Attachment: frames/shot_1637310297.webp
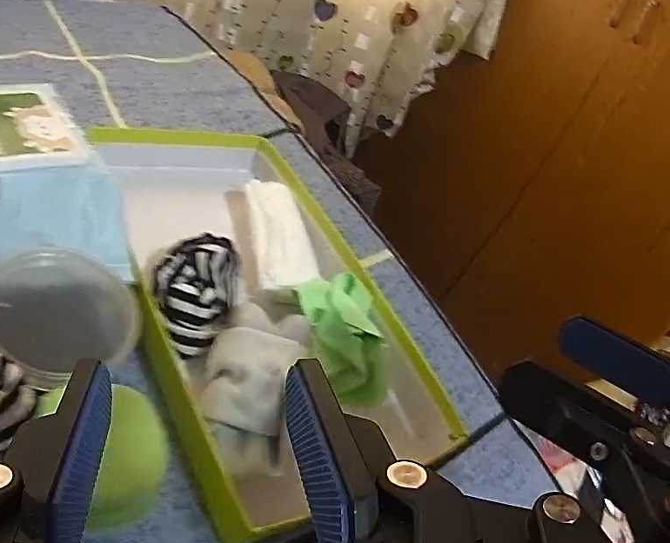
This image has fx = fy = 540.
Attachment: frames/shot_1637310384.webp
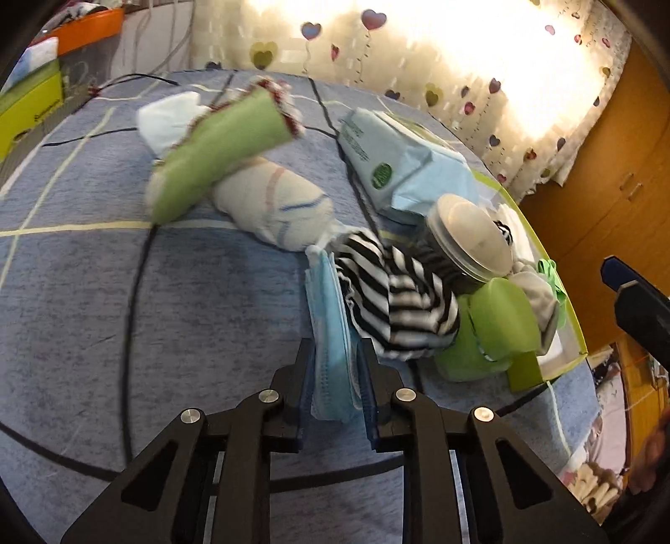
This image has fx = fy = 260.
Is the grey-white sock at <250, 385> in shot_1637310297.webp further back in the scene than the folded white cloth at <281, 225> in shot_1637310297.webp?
No
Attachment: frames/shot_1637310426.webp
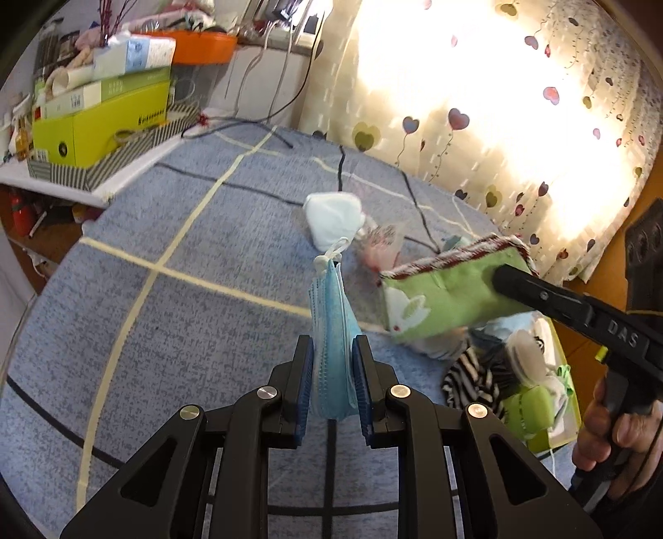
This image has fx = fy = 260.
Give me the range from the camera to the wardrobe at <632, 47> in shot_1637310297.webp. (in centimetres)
81.3
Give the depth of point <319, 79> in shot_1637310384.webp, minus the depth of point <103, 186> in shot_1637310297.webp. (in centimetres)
20.3
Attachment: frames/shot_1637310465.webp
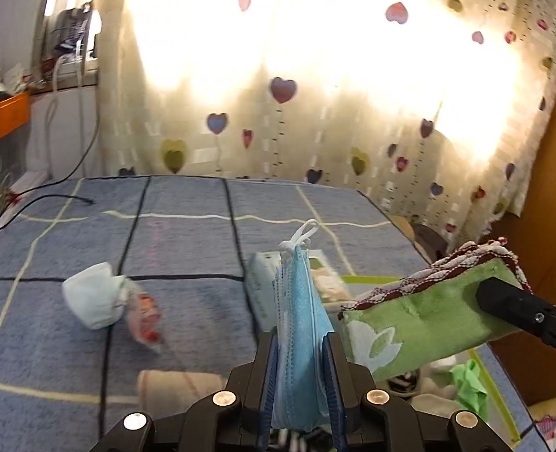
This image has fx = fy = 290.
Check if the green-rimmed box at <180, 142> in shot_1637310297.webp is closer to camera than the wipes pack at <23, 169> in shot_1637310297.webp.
No
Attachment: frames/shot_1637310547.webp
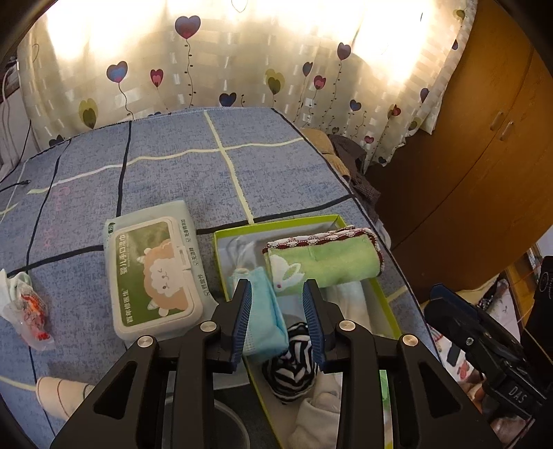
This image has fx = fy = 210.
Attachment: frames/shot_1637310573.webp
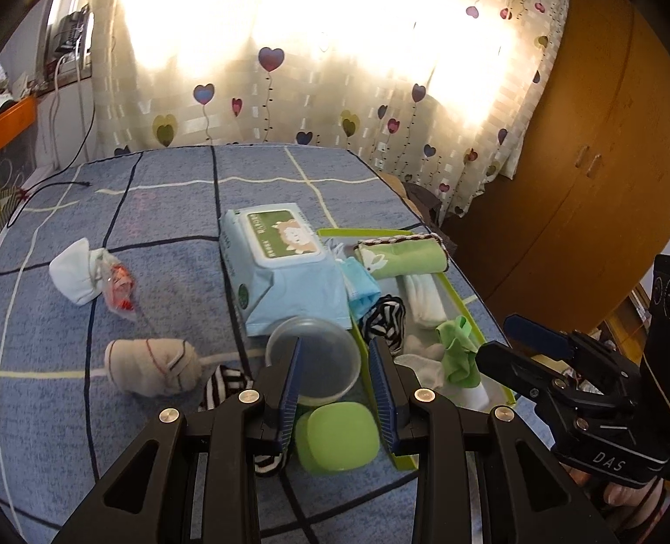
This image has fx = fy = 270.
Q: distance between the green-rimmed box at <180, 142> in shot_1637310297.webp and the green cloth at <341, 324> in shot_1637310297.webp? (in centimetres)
19.0
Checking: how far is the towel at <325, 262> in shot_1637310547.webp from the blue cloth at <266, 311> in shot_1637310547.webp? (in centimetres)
7.4
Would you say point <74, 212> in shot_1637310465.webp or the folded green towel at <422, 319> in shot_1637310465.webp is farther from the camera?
point <74, 212> in shot_1637310465.webp
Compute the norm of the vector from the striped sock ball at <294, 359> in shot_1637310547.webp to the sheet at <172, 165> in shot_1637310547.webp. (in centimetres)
29.5
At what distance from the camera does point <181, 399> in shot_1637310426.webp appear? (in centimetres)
13.2
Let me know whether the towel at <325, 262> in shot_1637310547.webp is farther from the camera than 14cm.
Yes
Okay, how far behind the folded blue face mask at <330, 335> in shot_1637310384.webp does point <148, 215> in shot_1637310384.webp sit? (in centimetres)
2.5
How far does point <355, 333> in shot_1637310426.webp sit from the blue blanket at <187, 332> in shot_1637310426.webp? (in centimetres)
12.5
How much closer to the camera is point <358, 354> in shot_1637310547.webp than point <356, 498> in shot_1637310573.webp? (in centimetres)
10.1
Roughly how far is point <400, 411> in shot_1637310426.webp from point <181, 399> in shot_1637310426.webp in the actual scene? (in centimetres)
13.8
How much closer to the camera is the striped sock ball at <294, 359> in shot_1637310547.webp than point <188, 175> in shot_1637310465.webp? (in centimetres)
45.6
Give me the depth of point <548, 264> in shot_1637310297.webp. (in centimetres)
102.2
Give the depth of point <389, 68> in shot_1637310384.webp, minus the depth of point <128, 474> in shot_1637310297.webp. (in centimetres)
30.9
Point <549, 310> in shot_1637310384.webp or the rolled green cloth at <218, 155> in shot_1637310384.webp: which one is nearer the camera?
rolled green cloth at <218, 155> in shot_1637310384.webp
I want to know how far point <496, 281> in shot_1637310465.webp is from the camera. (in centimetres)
12.1
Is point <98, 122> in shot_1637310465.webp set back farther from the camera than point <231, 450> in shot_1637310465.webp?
Yes
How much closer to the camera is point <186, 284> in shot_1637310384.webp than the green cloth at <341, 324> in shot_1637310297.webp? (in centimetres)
18.0
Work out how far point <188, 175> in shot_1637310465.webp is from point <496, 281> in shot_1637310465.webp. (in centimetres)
59.4
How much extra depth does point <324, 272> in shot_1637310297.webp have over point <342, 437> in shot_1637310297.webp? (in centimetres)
28.9
